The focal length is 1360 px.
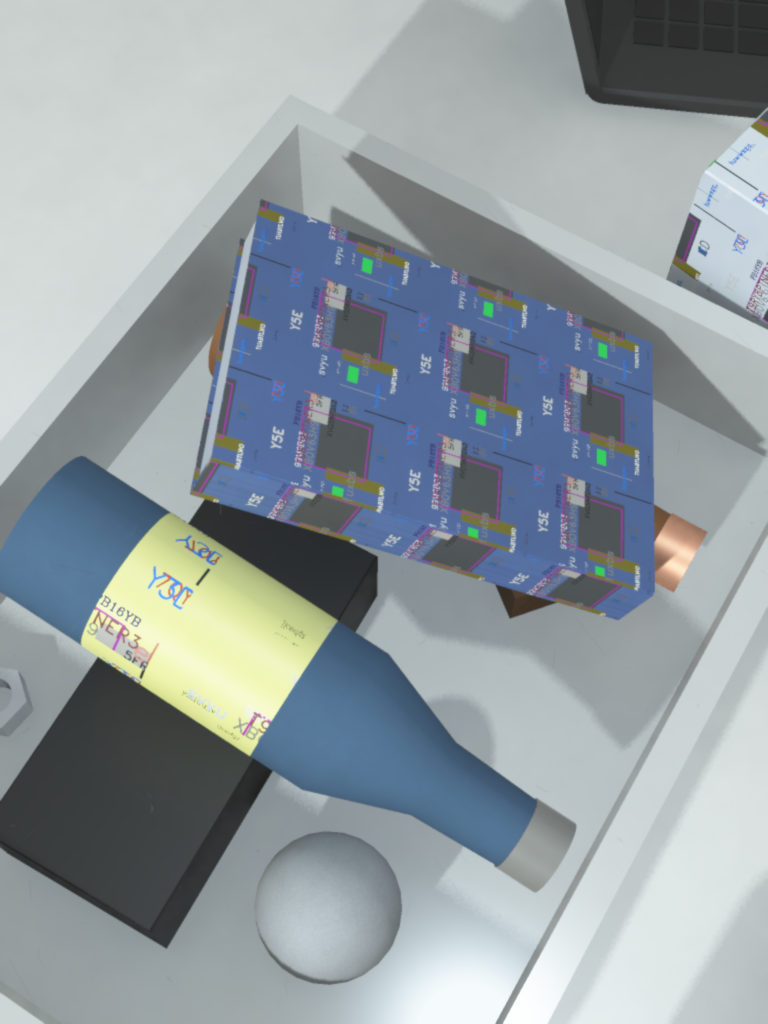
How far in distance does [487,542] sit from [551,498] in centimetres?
3.8

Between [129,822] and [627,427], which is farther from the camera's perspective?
[627,427]

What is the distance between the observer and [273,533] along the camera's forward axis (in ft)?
1.875

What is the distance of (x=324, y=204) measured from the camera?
675mm

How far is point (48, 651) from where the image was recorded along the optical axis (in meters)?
0.597

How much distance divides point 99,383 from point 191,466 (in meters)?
0.070

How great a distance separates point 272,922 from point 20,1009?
9.4cm

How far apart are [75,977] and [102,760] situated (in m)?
0.089

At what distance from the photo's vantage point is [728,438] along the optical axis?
646mm

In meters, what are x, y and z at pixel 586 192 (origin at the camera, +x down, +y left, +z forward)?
(-0.167, -0.106, 0.710)

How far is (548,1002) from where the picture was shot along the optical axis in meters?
0.470

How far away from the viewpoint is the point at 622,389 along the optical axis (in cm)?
57.6

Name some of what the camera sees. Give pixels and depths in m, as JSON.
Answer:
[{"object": "bottle", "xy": [260, 666], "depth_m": 0.483}]

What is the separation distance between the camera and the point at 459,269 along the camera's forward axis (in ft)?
2.153

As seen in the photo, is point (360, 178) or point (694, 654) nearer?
point (694, 654)

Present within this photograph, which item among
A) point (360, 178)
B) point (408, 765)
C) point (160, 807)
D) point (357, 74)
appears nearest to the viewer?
point (408, 765)

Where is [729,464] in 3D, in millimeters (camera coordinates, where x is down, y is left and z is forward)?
(-22, -163, 640)

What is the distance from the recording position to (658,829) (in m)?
0.570
